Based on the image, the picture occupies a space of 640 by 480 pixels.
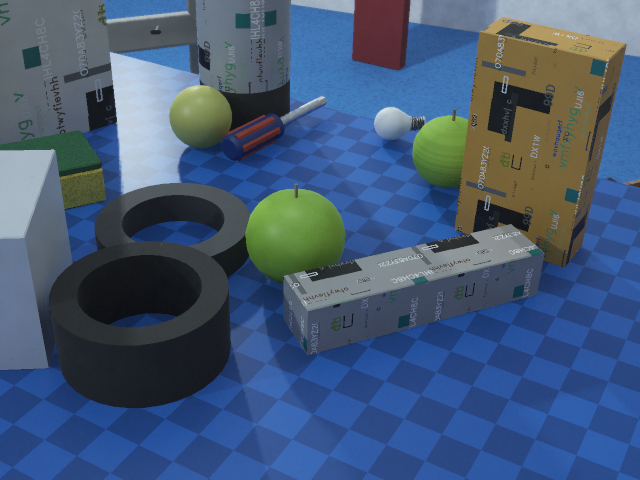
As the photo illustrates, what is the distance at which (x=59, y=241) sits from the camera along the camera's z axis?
0.595 m

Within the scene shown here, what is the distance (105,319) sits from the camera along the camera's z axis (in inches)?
23.06

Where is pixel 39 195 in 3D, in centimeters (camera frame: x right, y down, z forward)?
(-17.2, -2.7, 54.0)

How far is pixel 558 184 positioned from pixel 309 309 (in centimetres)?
21.3

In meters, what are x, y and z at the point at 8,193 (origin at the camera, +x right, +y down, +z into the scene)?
(-0.191, -0.028, 0.539)

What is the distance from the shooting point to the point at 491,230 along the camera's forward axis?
633 millimetres

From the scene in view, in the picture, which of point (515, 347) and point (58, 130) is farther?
point (58, 130)

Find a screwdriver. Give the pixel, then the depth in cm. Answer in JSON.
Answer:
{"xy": [263, 131], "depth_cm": 79.8}

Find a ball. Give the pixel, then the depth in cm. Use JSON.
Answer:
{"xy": [200, 116], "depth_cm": 77.4}

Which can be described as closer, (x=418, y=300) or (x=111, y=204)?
(x=418, y=300)

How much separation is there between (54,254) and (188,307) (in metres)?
0.094

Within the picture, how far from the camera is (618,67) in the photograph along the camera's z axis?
1.970 feet

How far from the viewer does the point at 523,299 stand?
626mm

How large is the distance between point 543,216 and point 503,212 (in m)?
0.032

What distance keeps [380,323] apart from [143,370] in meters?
0.160

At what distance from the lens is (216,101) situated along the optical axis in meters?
0.782

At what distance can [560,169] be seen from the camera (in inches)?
24.65

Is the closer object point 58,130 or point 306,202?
point 306,202

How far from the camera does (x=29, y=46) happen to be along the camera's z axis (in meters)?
0.756
